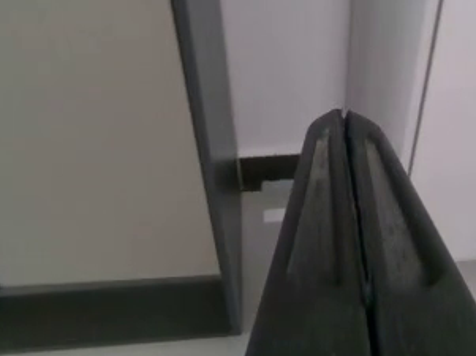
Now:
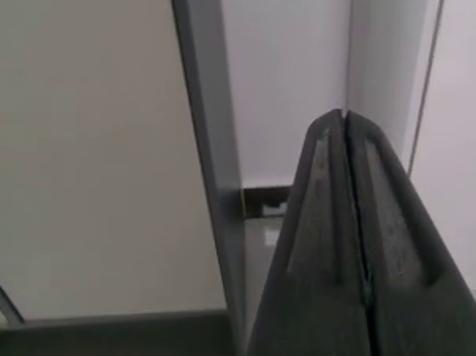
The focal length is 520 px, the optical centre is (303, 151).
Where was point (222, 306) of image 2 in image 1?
[215, 272]
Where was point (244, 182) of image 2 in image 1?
[240, 151]
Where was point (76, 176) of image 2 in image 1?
[50, 112]
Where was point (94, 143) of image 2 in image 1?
[68, 71]
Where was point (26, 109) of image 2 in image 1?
out of view
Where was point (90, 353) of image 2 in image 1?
[74, 325]
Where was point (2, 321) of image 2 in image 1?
out of view
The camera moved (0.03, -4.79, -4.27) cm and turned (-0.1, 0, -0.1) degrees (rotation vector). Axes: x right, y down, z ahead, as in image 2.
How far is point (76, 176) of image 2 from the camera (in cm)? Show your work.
In image 1: (50, 112)
Lens distortion: small
With the camera's turn undone = (50, 112) rotated by (0.1, 0, 0.1) degrees = (50, 111)
Shift in y = 111 - 176 = -65 px
Pixels from centre = 111 - 151 = -40 px
Depth = (focal length · move down - pixels from centre · move ahead) / shift = (520 · (-4.79) - (-40) · (-4.27)) / (-65) = (-2490.8 - 170.8) / (-65) = -2661.6 / (-65) = 40.9 cm
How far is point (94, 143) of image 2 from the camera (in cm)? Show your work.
In image 1: (68, 71)
Lens distortion: small
With the camera's turn undone = (68, 71) rotated by (0.1, 0, 0.1) degrees = (68, 70)
Shift in y = 70 - 143 = -73 px
Pixels from centre = 70 - 151 = -81 px
Depth = (focal length · move down - pixels from centre · move ahead) / shift = (520 · (-4.79) - (-81) · (-4.27)) / (-73) = (-2490.8 - 345.87) / (-73) = -2836.67 / (-73) = 38.9 cm
